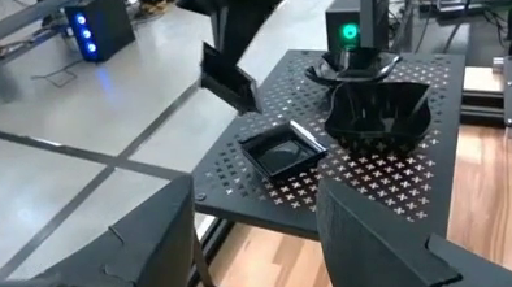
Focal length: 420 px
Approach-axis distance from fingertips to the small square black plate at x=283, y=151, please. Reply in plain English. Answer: 26.4 cm from the fingertips.
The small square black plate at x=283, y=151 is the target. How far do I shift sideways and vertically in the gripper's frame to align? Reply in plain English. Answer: Shift 4.4 cm to the right and 10.0 cm down.
